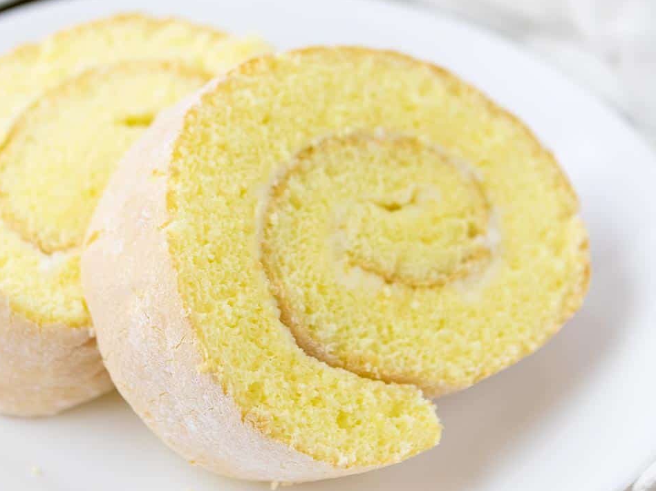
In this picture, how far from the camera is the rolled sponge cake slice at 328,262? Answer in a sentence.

The rolled sponge cake slice at 328,262 has a depth from the camera of 40.4 centimeters.

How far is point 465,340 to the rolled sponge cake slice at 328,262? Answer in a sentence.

The direct distance between point 465,340 and the rolled sponge cake slice at 328,262 works out to 3.2 centimeters.

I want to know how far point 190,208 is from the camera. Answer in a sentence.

Point 190,208 is at a depth of 39.4 centimeters.

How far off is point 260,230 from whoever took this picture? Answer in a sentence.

The distance between the lens and point 260,230 is 40.1 centimeters.

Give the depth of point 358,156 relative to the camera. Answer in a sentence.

Judging by eye, point 358,156 is 42.0 centimeters from the camera.

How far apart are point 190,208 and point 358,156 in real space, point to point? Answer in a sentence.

Point 190,208 and point 358,156 sit about 4.4 centimeters from each other.

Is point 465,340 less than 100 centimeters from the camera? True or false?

true

